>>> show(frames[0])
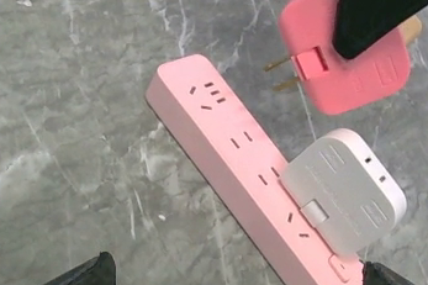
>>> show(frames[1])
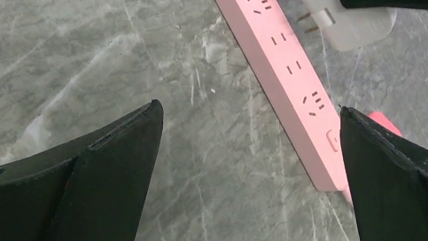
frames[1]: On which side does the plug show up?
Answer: Right
